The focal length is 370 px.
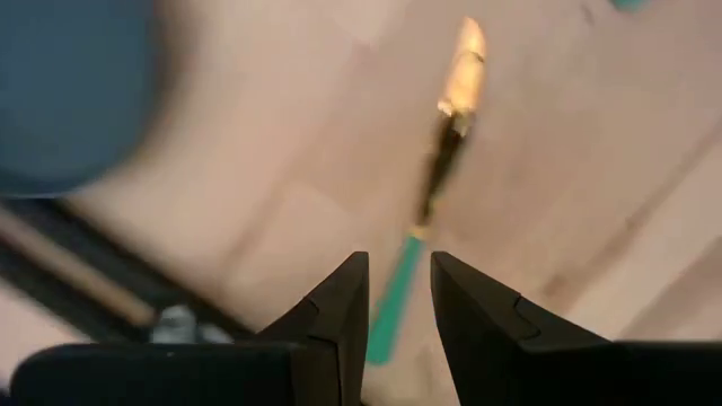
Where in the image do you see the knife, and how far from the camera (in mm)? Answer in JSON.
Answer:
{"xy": [434, 193], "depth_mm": 232}

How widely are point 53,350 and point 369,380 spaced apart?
0.867 feet

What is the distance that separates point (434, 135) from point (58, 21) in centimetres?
23.8

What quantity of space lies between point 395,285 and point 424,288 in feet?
0.065

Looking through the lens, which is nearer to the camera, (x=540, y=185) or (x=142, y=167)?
(x=540, y=185)

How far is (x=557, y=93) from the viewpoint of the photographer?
0.692 ft

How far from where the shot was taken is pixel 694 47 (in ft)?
0.649

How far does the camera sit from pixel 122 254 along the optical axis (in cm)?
25.8

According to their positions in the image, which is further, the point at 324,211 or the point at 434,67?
the point at 324,211

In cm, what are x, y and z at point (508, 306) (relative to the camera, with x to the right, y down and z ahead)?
(2.8, 1.9, 7.1)

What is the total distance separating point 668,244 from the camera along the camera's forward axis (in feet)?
0.733

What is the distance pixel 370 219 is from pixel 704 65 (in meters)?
0.206

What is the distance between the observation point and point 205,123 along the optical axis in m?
0.239

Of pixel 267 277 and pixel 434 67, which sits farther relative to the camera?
pixel 267 277

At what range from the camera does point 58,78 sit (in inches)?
8.82

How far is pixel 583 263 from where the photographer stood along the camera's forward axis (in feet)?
0.762

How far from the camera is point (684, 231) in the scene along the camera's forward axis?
0.724ft

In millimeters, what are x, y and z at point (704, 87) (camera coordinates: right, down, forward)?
(190, -67, 202)
